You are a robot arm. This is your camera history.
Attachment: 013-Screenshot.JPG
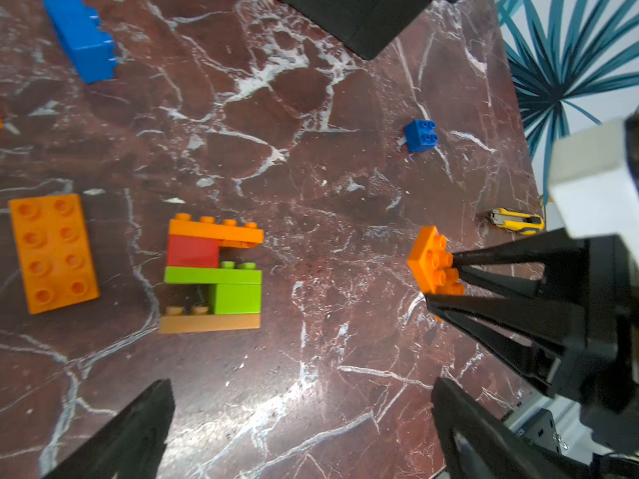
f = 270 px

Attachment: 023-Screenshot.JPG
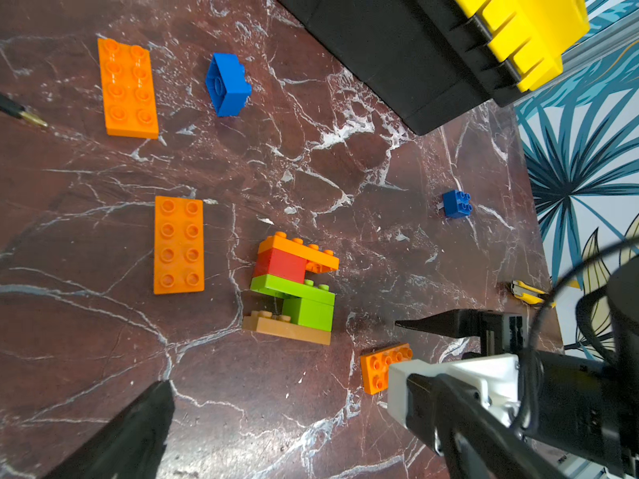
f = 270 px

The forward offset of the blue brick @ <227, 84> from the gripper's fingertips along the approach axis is 17.6 centimeters.
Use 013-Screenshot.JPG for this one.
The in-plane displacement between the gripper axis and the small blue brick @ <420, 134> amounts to 14.1 centimeters right and 4.8 centimeters up.
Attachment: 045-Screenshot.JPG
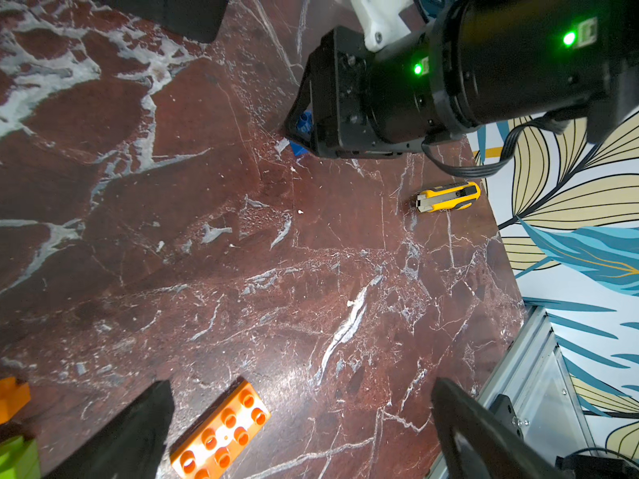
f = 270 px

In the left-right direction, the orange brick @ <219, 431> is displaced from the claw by 5.6 centimeters left.
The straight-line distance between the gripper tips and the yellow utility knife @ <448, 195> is 36.6 centimeters.
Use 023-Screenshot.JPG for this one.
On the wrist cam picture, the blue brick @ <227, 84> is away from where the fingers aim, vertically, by 9.4 centimeters up.
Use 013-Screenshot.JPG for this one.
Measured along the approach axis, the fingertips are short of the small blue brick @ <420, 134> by 27.1 centimeters.
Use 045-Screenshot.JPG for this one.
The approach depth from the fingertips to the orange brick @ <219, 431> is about 4.7 centimeters.
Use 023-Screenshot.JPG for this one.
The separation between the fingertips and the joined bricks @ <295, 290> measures 11.2 centimeters.
